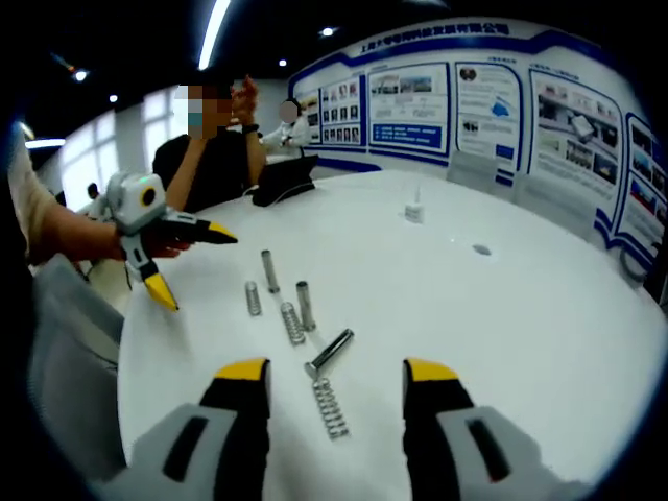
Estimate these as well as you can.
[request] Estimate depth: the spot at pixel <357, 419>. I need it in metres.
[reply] about 0.138 m
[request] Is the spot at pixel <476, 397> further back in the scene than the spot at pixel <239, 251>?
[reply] no
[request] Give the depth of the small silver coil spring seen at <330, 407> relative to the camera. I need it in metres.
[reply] about 0.147 m
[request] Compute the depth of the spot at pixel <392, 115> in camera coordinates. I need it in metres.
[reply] about 2.157 m
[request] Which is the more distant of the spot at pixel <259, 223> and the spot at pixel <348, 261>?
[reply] the spot at pixel <259, 223>
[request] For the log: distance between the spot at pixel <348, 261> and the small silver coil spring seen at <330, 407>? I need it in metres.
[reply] about 0.219 m
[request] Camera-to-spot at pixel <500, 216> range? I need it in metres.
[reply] about 0.529 m
